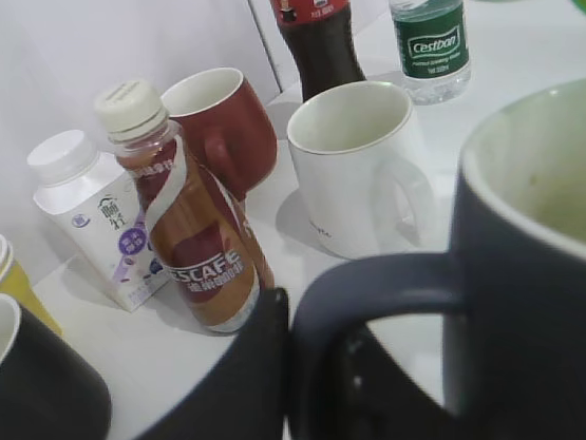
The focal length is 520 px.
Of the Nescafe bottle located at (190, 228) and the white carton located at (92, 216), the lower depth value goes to the Nescafe bottle.
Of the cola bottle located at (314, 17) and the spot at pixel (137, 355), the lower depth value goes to the spot at pixel (137, 355).
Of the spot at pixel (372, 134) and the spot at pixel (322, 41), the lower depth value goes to the spot at pixel (372, 134).
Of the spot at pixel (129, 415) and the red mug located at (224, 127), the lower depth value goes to the spot at pixel (129, 415).
